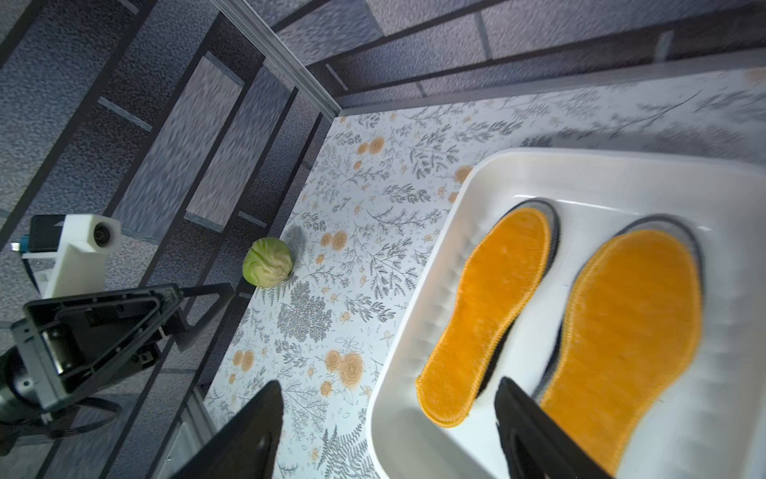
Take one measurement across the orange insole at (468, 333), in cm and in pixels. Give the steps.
True size ≈ 23.9 cm
Endpoints: (425, 414), (536, 209)
Apparent size = √((536 − 425)² + (414 − 209)²) = 233 px
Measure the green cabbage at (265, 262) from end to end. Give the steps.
True size ≈ 8.7 cm
Endpoints: (248, 251), (287, 275)
Apparent size = √((287 − 248)² + (275 − 251)²) = 46 px
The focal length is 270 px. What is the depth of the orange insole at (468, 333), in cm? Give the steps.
Distance from the camera = focal length × true size ÷ apparent size = 270 × 23.9 ÷ 233 = 27.7 cm
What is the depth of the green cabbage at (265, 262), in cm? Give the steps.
Distance from the camera = focal length × true size ÷ apparent size = 270 × 8.7 ÷ 46 = 51.1 cm
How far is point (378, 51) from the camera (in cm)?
51.9
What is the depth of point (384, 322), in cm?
40.1
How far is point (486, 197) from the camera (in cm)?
34.1
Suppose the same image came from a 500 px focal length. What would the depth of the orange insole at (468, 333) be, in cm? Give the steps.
Distance from the camera = focal length × true size ÷ apparent size = 500 × 23.9 ÷ 233 = 51.3 cm
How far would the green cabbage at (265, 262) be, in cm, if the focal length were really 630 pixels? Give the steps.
Distance from the camera = focal length × true size ÷ apparent size = 630 × 8.7 ÷ 46 = 119.2 cm
